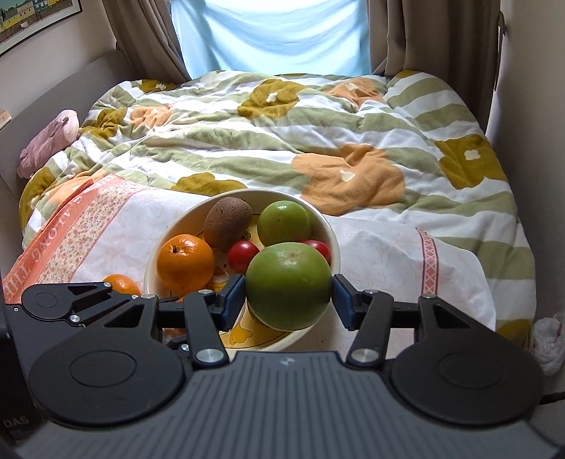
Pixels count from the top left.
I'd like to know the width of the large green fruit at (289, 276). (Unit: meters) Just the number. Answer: 0.04
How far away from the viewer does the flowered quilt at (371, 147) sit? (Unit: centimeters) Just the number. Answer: 68
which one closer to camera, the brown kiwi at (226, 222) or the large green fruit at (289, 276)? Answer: large green fruit
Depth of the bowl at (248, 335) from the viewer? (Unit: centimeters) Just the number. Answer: 23
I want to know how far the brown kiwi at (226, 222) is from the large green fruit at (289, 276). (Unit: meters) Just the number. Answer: 0.16
